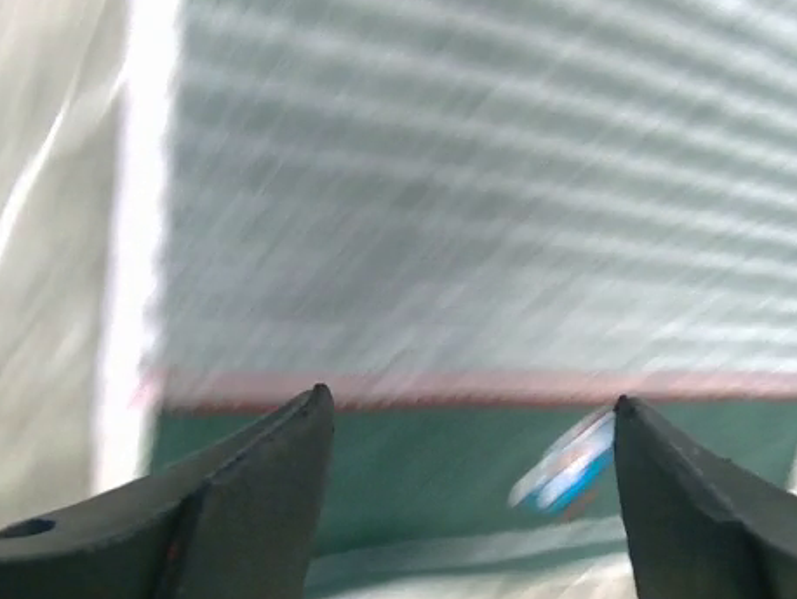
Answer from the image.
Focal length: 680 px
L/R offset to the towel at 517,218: right: 1.1 cm
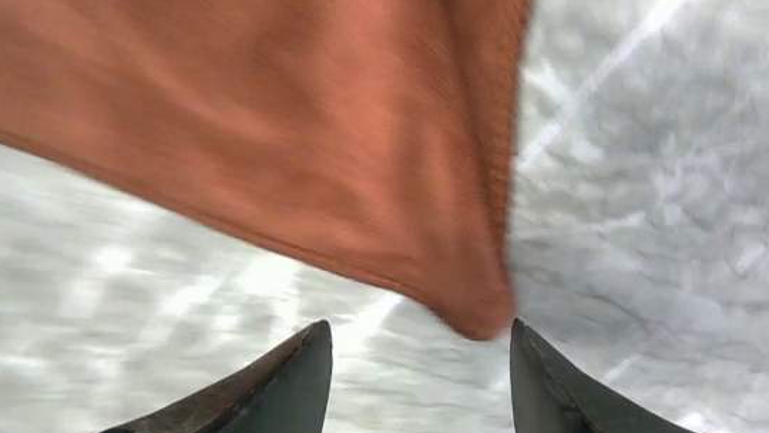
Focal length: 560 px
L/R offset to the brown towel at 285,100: left: 3.9 cm
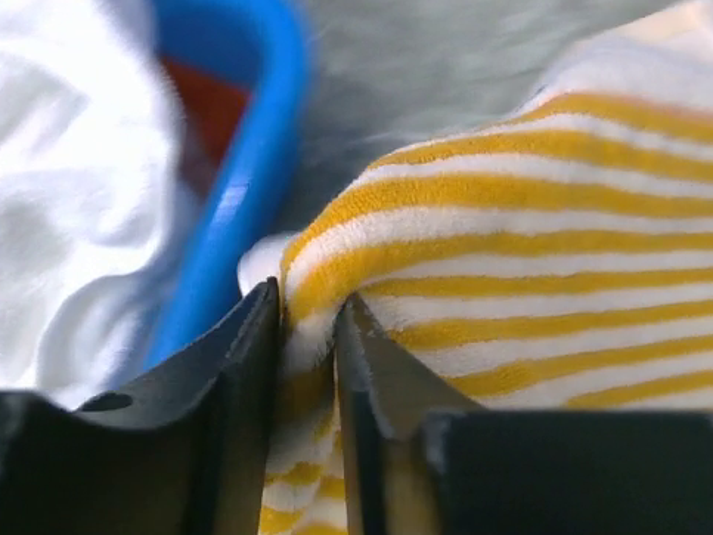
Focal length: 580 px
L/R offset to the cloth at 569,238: right: 8.8 cm
